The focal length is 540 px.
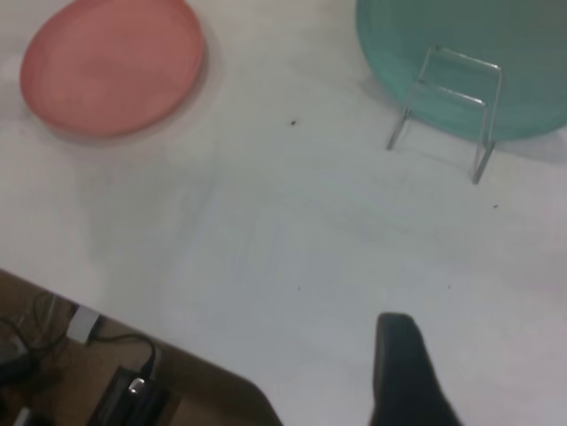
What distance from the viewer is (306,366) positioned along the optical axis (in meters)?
0.435

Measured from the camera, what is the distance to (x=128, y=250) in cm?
50.3

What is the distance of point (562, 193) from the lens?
0.471m

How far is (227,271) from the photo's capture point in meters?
0.481

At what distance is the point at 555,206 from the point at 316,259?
20.9 centimetres

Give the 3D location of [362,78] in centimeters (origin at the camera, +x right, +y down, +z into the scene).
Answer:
(8.6, -14.2, 55.4)

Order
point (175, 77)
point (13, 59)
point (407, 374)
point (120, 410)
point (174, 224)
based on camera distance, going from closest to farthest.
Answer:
point (407, 374), point (174, 224), point (175, 77), point (13, 59), point (120, 410)

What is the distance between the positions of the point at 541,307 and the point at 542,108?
0.160m

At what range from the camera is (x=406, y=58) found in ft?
1.582

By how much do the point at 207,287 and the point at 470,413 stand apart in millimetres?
233

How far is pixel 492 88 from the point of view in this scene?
0.458 metres

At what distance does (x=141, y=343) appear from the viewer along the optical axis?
1.415 meters

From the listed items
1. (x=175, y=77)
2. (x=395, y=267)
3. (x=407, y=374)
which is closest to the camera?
(x=407, y=374)

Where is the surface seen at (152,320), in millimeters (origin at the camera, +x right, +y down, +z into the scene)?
(-109, 90, 470)

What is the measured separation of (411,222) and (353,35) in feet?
0.741

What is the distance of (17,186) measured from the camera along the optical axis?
1.811 ft

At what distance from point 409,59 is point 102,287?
343mm

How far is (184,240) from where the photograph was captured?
0.500 meters

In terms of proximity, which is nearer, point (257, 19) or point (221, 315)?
point (221, 315)

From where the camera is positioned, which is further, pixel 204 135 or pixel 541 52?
pixel 204 135

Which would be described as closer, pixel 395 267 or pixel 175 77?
pixel 395 267

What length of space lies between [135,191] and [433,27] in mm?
310

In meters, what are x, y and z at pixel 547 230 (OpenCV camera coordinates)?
(0.226, 0.011, 0.459)
